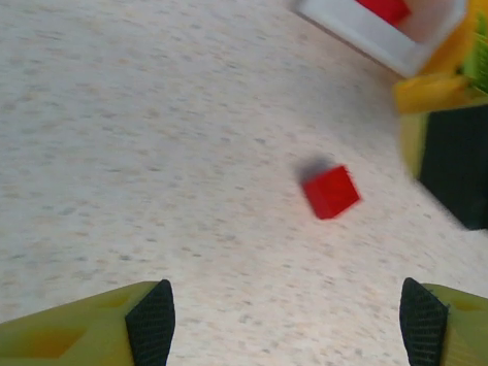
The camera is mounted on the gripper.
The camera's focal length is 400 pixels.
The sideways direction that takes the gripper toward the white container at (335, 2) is right.
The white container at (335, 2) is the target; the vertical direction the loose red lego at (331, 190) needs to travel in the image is up.
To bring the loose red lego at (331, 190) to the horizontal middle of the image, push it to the left.
